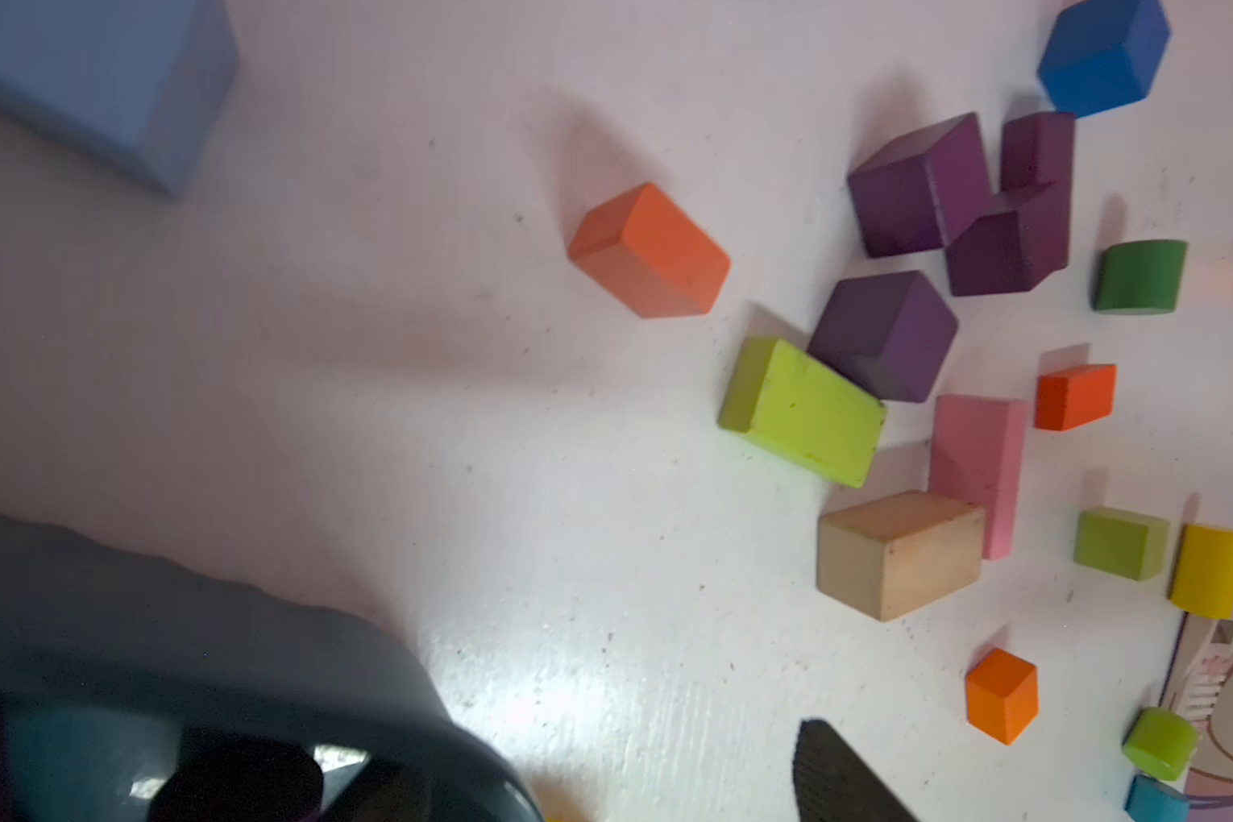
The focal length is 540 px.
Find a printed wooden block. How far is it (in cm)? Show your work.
Pixel: (795, 407)
Endpoints: (782, 457), (825, 366)
Span in pixels = √((825 - 782)² + (457 - 366)²) = 101 px
Real span ≈ 3.1 cm
Depth = focal length × real span / span in pixels = 540 × 3.1 / 101 = 16.6 cm
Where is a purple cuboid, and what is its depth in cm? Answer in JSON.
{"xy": [886, 330], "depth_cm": 16.7}
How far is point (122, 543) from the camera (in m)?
0.108
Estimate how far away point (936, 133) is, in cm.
17.2
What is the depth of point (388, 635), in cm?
13.4
